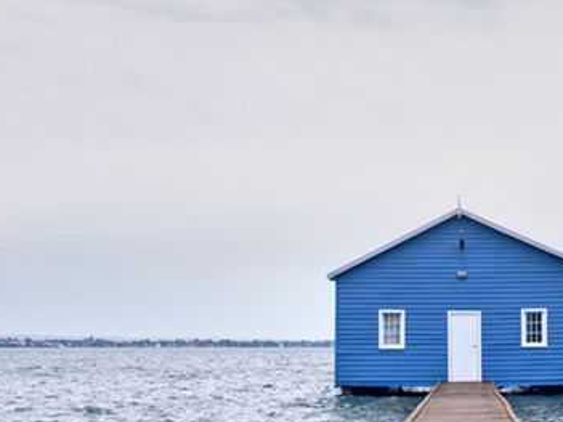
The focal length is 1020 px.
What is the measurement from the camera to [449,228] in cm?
2930

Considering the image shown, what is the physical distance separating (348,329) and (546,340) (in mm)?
5832

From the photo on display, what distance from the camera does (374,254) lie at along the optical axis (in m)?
29.5

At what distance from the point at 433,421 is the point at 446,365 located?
425 inches

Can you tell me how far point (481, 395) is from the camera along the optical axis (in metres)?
25.1

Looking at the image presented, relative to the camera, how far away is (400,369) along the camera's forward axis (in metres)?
29.7

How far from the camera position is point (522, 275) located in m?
28.9

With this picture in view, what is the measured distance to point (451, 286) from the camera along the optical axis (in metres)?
29.2

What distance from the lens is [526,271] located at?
2892cm

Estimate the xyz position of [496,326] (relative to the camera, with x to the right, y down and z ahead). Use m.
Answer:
(6.26, 3.40, 29.20)

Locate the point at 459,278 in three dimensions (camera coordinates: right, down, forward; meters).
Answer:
(5.15, 1.97, 29.15)

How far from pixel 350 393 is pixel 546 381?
697 cm

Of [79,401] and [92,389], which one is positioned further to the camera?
[92,389]

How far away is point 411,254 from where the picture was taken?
2948 centimetres

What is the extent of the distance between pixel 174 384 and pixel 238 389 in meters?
9.70

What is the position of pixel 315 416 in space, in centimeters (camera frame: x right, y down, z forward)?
(105, 624, 3112)

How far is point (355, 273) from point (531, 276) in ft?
17.0

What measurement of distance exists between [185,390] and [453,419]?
3795cm

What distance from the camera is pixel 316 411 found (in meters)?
33.2
